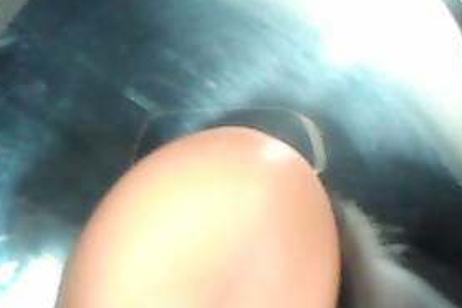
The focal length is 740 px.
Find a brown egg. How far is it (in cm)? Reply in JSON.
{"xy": [202, 280], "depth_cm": 9.7}
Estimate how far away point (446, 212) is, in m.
0.143
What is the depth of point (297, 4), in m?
0.149
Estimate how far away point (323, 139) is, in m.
0.149
